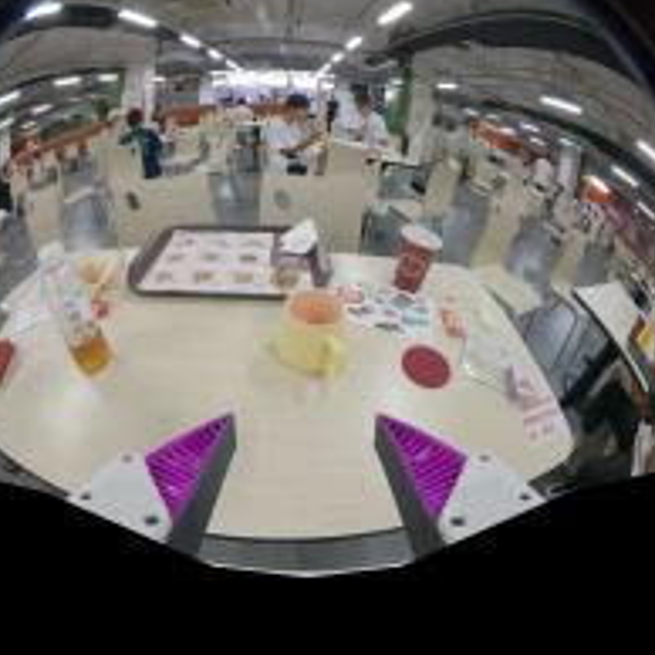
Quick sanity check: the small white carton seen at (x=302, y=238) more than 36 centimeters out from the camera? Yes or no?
yes
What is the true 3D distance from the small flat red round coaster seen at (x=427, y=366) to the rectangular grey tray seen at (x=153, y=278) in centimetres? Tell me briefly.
Estimated: 55 centimeters.
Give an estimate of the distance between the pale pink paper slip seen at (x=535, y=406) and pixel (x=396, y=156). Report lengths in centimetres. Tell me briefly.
Somewhere around 234 centimeters.
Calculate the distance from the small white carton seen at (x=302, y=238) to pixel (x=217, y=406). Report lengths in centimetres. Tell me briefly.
Straight line: 46 centimeters.
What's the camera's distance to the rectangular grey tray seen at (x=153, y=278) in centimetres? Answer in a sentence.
It's roughly 53 centimeters from the lens.
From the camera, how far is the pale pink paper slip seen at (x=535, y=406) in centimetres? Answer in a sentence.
It's 42 centimeters away.
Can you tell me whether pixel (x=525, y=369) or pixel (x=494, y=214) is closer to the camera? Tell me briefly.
Closer: pixel (x=525, y=369)
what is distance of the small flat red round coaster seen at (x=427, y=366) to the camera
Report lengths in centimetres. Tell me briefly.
Somewhere near 47 centimeters.
